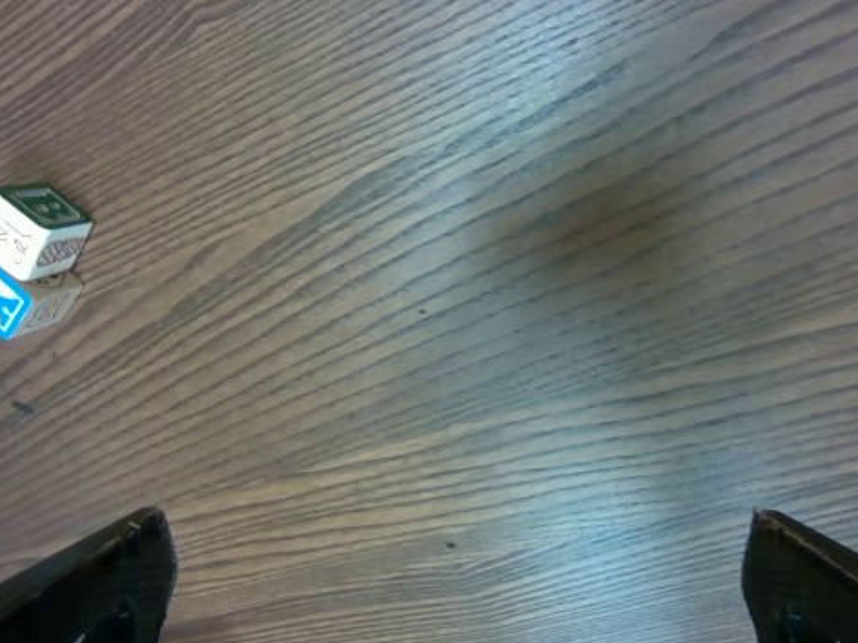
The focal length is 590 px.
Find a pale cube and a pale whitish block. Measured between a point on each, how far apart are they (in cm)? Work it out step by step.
Pale cube: pixel (17, 306), depth: about 26.6 cm
Pale whitish block: pixel (33, 228), depth: about 25.2 cm
Offset across the image: about 3.8 cm
Depth offset = 26.6 - 25.2 = 1.4 cm
Straight-line distance = sqrt(offset across the image^2 + depth offset^2) = sqrt(3.8^2 + 1.4^2) = 4.0 cm
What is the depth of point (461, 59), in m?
0.226
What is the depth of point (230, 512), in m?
0.318
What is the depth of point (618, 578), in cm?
28.4
